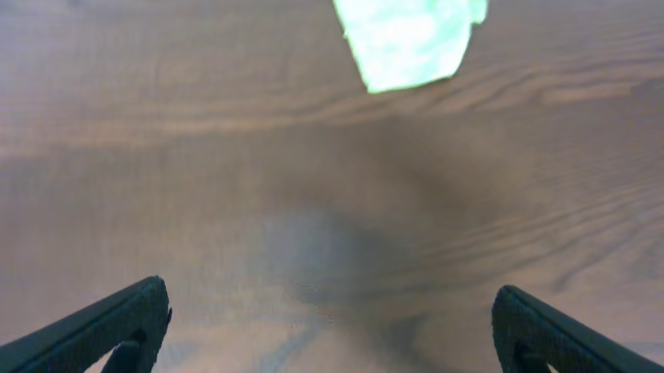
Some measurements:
How much up-down offset separates the green cloth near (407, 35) from the TCP's approach line in the tool frame? Answer in a sentence. Answer: That's 68 millimetres up, gripper frame.
Is the target, the green cloth, left or right of where the fingers are? Tell me briefly. Answer: Right, no doubt.
How far off is the green cloth from whoever took this picture? Tell me briefly. Answer: Somewhere near 376 millimetres.
